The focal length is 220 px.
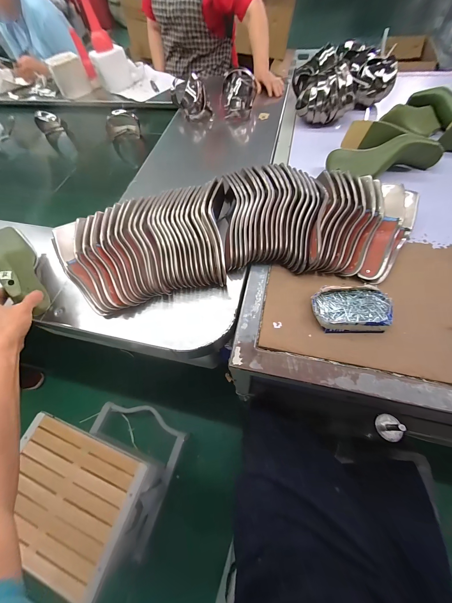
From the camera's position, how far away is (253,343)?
0.40 meters

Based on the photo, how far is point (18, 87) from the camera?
37.91 inches

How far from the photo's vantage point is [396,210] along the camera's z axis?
48.0 cm

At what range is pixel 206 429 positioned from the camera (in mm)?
947

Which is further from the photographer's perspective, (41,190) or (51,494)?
(41,190)

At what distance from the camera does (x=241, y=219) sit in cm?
45.9

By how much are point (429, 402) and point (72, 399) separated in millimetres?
1400

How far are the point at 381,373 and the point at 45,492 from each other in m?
0.84

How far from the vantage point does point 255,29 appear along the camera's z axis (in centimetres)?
82.2

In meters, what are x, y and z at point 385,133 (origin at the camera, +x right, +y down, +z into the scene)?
(0.391, -0.411, 0.545)

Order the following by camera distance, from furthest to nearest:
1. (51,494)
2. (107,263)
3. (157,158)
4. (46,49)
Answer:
1. (46,49)
2. (157,158)
3. (51,494)
4. (107,263)

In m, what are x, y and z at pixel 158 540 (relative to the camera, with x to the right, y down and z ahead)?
(-0.247, 0.868, 0.809)

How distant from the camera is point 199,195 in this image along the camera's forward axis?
1.562ft

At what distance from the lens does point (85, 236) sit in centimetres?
47.0

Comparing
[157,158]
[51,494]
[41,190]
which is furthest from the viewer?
[41,190]

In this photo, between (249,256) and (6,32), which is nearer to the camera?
(249,256)

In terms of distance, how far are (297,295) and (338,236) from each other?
0.14m

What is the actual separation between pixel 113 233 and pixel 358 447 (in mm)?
861

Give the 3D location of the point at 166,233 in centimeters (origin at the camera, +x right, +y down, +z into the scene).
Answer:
(-12.2, -13.8, 45.5)

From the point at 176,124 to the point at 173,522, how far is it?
1.53m

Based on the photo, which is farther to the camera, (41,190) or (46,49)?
(41,190)

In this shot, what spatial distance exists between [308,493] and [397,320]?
0.41 metres

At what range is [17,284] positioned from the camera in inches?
16.02
